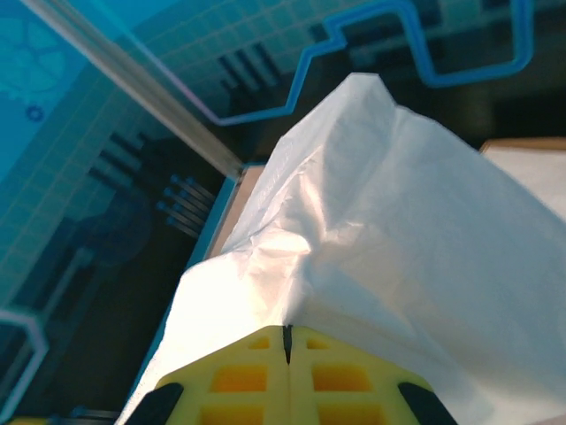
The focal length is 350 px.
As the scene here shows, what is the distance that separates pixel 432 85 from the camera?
510mm

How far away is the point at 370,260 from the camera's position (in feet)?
0.378

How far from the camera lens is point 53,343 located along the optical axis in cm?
64.2

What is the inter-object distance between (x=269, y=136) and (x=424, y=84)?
0.364 m

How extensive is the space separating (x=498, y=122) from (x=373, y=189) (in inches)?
20.41

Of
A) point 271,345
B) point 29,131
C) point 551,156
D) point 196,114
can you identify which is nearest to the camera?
point 271,345

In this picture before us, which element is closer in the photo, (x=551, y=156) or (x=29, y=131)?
(x=551, y=156)

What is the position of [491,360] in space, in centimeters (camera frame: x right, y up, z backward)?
(7.1, -4.9, -11.7)

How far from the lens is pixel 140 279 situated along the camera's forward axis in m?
0.772

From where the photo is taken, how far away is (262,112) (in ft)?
2.343

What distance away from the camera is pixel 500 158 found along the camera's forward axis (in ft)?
1.643

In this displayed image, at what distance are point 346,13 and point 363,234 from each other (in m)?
0.443

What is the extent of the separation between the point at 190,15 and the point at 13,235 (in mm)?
475

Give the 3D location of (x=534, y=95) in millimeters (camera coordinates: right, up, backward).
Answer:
(342, 165, -467)

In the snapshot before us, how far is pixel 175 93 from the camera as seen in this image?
75.5 centimetres

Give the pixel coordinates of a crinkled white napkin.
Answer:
[371,222]

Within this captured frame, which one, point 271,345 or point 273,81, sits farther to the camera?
point 273,81

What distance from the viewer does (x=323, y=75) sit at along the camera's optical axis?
567mm
